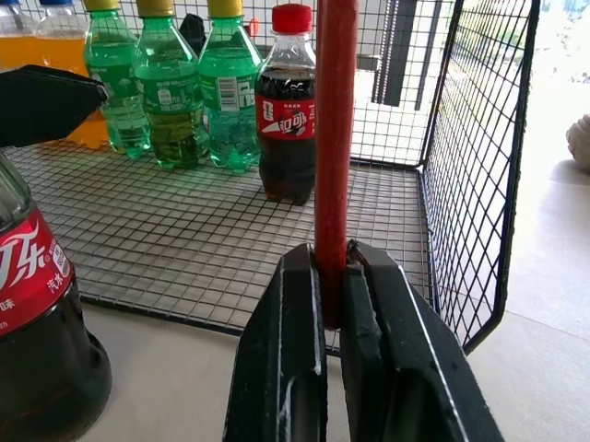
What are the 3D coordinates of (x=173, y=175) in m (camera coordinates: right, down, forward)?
(-0.119, -0.047, 0.369)

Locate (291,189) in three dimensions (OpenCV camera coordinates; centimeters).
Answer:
(0.0, -2.8, 32.3)

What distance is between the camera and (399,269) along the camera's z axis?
79mm

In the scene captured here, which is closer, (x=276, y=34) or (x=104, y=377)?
(x=104, y=377)

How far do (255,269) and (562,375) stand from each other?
185 mm

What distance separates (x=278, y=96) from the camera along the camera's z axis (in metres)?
0.284

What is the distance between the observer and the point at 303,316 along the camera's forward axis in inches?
2.60

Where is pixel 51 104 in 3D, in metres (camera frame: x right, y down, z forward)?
(-0.113, -0.055, 0.170)

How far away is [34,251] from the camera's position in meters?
0.138

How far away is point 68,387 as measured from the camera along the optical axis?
163 millimetres

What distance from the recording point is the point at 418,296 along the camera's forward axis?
72mm

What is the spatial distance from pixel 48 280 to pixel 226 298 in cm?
10.4

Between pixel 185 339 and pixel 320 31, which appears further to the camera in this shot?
pixel 185 339

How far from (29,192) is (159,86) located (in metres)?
0.220

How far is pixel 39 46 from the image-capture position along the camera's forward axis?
0.370 m

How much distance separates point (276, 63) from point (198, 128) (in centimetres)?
12.0

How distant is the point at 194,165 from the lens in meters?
0.380

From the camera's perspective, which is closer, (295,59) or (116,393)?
(116,393)

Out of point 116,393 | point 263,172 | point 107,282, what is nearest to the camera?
point 116,393

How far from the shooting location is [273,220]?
30.5 cm

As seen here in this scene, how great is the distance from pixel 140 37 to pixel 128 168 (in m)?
0.129

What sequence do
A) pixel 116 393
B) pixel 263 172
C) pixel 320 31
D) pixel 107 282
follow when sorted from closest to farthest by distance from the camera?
pixel 320 31 < pixel 116 393 < pixel 107 282 < pixel 263 172

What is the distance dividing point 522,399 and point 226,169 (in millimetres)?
309
